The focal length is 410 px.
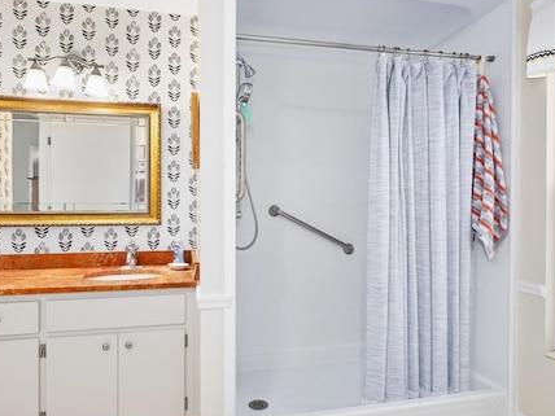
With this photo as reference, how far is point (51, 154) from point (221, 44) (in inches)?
56.1

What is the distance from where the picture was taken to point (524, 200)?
7.37 feet

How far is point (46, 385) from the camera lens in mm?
2042

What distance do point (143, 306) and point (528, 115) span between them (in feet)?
7.35

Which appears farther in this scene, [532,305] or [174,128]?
[174,128]

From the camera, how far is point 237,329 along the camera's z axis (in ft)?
9.53

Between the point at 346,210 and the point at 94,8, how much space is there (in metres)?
2.23

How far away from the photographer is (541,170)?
84.1 inches

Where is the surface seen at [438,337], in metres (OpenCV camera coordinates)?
(0.86, 0.69, 2.30)

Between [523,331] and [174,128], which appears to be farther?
[174,128]

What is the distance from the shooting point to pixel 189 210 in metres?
2.76

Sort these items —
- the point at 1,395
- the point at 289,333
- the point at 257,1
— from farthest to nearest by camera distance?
the point at 289,333
the point at 257,1
the point at 1,395

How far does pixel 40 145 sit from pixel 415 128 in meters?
2.25

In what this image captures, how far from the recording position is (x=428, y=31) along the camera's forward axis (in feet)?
9.28

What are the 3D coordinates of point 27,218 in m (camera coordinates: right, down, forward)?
(-1.56, 0.06, 2.47)

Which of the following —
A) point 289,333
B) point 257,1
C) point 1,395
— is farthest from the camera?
point 289,333

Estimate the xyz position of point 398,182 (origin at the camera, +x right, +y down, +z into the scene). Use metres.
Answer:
(0.64, -0.14, 2.22)

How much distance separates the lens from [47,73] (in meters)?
2.49

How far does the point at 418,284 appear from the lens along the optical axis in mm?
2319

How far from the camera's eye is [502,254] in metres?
2.37

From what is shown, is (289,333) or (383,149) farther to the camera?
(289,333)

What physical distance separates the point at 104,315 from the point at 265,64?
1931mm

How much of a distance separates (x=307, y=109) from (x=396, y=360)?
5.67 feet
